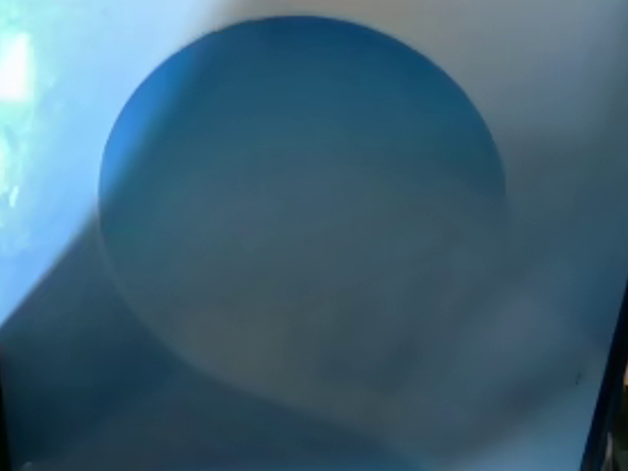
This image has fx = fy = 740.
- Estimate depth: the phone at pixel (311,103). Use cm. Number only.
= 7.3
- In this picture, how far from the camera is the point at (53,420)? Use cm. Number only.
= 9.2
- I want to know how far the point at (484,415) is from the camera. Use cm. Number only.
= 8.8
